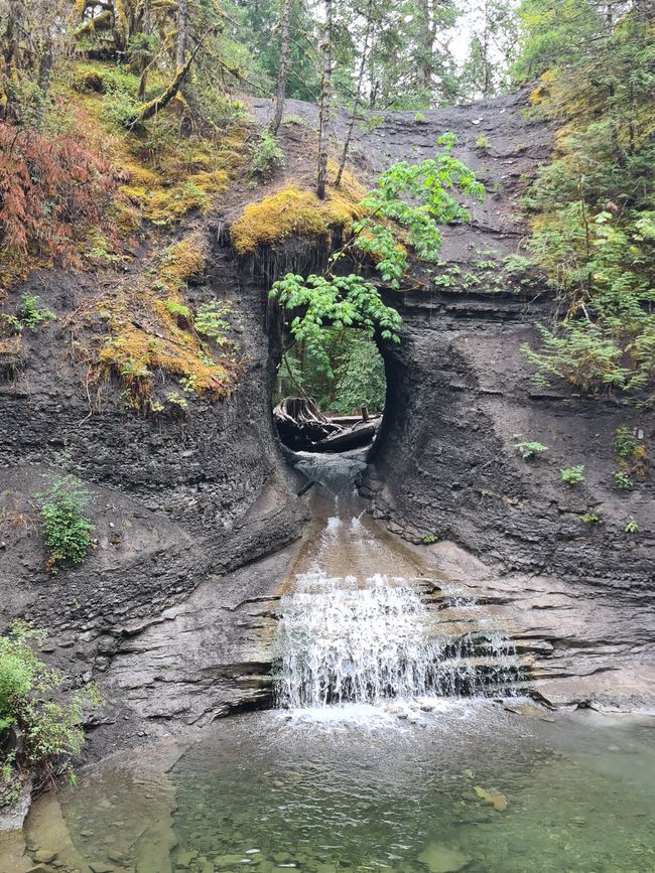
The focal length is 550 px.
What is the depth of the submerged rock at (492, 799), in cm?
561.3
